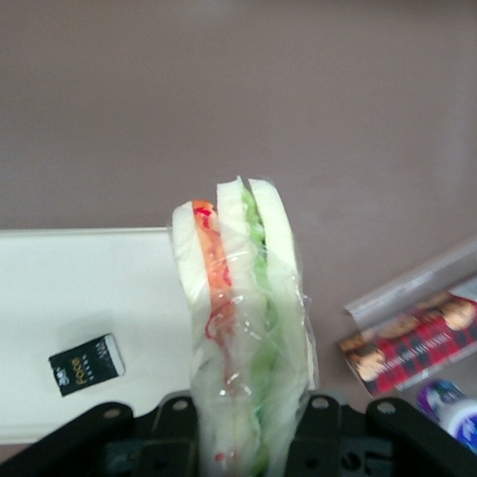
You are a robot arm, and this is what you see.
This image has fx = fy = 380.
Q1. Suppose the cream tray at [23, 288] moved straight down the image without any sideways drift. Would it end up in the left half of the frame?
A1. yes

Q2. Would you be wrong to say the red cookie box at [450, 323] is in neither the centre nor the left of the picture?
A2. no

